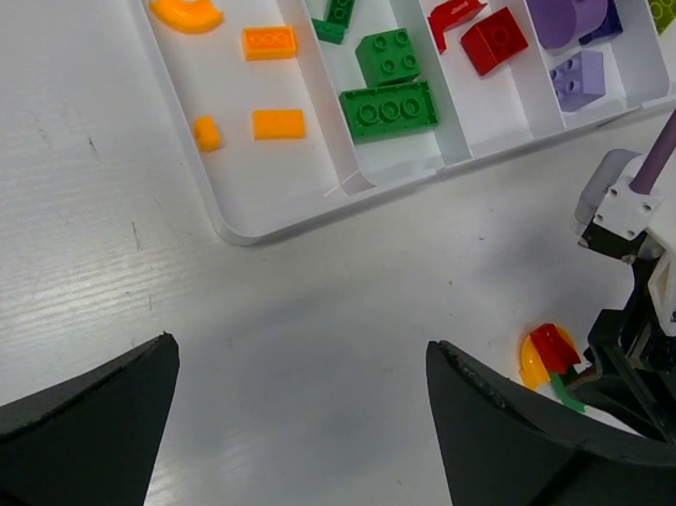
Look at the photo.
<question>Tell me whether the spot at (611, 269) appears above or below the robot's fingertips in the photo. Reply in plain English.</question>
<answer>The spot at (611, 269) appears above the robot's fingertips in the photo.</answer>
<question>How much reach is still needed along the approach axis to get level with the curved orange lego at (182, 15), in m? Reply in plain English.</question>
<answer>The forward distance from the fingertips along the tool axis to the curved orange lego at (182, 15) is 0.233 m.</answer>
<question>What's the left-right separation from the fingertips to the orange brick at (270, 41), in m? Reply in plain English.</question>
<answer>The off-center distance of the orange brick at (270, 41) from the gripper centerline is 0.029 m to the left.</answer>
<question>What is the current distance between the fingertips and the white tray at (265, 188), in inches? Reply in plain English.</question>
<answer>The Euclidean distance from the gripper fingertips to the white tray at (265, 188) is 7.2 in.</answer>
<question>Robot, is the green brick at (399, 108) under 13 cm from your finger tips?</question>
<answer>no</answer>
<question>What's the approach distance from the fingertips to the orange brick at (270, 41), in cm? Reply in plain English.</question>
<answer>The approach-axis offset between the TCP and the orange brick at (270, 41) is 23.4 cm.</answer>
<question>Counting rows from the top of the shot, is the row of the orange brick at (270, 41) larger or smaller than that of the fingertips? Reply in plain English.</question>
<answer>The row number is smaller for the orange brick at (270, 41).</answer>
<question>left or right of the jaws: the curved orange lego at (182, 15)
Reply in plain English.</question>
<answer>Relative to the end effector, the curved orange lego at (182, 15) falls on the left.</answer>
